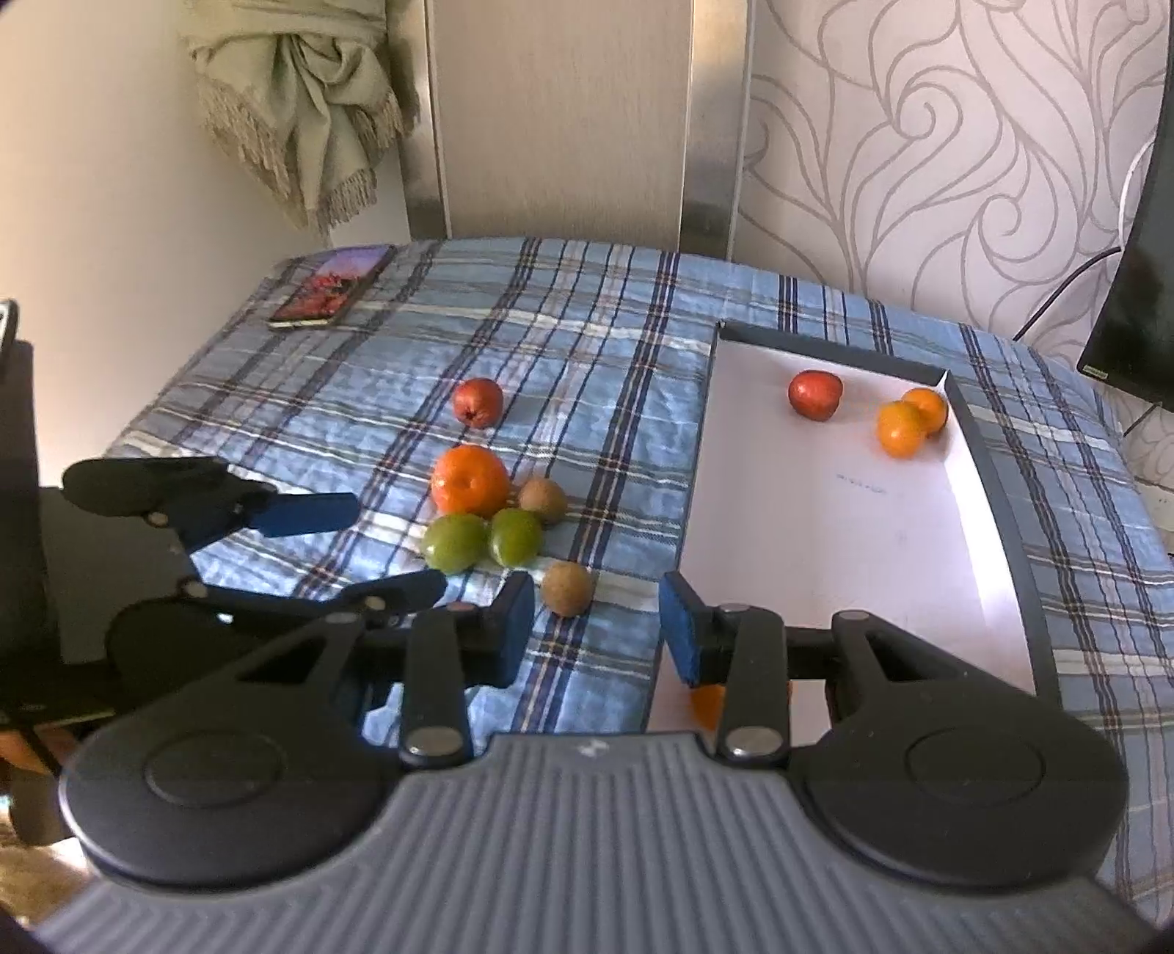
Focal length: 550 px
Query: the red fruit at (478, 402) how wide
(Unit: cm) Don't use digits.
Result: three centimetres
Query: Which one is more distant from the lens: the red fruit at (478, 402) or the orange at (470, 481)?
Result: the red fruit
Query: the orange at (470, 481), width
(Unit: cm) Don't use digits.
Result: four centimetres
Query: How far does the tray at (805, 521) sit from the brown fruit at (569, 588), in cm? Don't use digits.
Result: thirteen centimetres
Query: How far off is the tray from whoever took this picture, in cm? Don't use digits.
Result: twenty-seven centimetres
